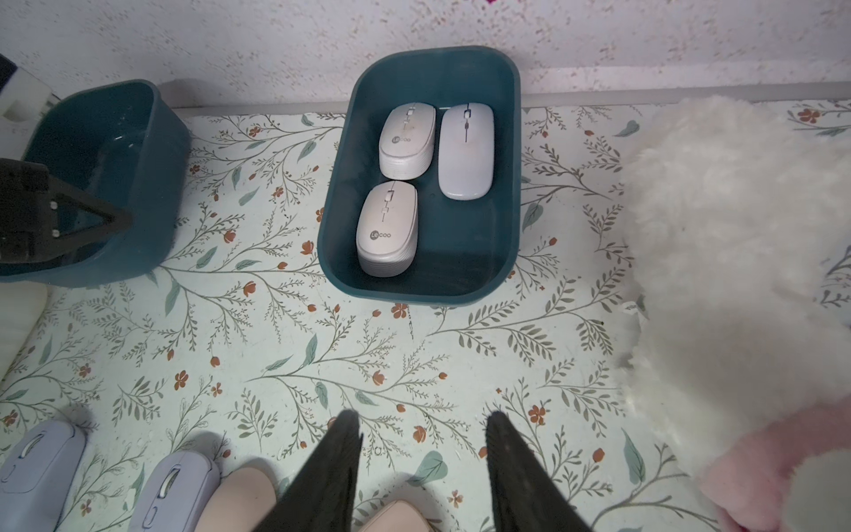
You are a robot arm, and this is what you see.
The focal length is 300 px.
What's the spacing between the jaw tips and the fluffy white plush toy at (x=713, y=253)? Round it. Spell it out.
seventeen centimetres
